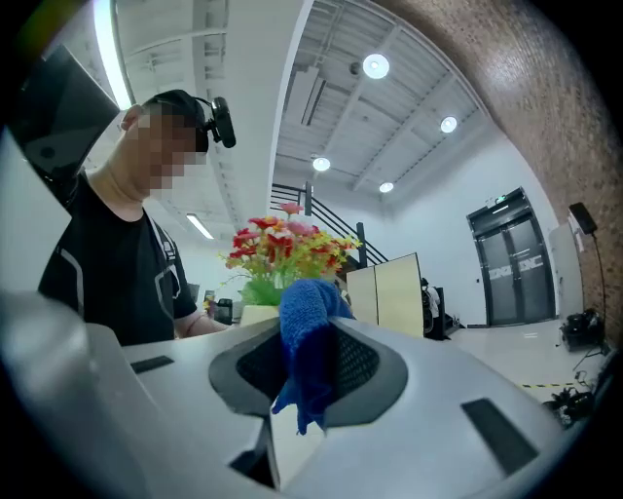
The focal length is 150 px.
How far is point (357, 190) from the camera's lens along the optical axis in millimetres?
6302

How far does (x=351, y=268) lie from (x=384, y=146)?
4.426 meters

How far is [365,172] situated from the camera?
5.453 metres

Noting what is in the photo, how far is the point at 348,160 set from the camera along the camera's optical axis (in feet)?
16.868

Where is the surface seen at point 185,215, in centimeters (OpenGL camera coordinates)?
(-318.4, 77.2, -299.3)

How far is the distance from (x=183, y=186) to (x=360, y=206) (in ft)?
19.567

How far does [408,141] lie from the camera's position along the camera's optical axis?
395.3cm

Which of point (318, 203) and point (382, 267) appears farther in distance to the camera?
point (318, 203)

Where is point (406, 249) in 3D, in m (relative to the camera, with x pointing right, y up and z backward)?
(3.725, -0.099, -5.202)

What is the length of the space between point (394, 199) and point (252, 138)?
6553mm

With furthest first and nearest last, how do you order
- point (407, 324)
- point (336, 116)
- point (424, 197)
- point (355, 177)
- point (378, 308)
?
point (355, 177), point (424, 197), point (336, 116), point (378, 308), point (407, 324)

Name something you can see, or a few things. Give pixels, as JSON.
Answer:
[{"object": "cloth", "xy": [307, 332]}]

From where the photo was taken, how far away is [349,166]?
5.402 m

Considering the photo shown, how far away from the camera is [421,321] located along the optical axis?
1639mm

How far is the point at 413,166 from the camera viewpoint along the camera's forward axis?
4873 millimetres

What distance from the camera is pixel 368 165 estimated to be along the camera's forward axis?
5247 millimetres

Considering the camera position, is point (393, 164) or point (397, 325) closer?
point (397, 325)

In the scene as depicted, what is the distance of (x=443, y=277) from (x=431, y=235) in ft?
4.842
